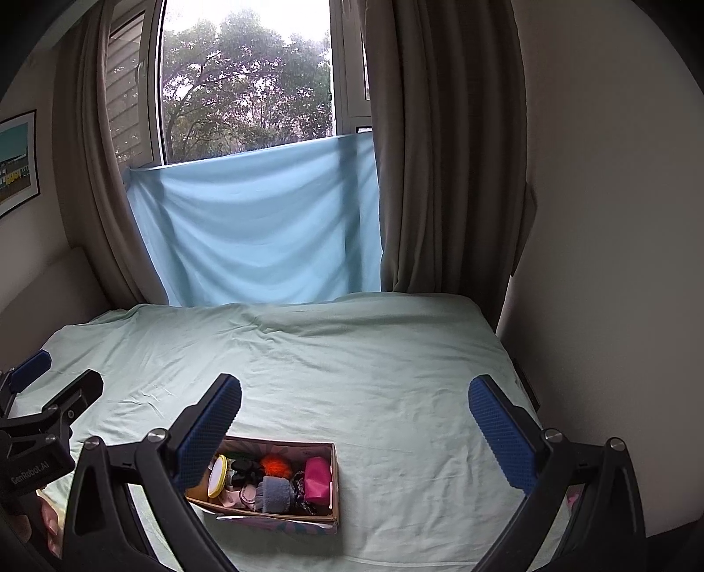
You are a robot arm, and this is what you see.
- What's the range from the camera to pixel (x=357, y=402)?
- roughly 665 mm
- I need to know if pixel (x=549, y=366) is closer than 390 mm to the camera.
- no
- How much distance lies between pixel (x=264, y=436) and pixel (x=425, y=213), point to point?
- roughly 821 mm
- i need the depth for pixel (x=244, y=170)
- roughly 963 mm
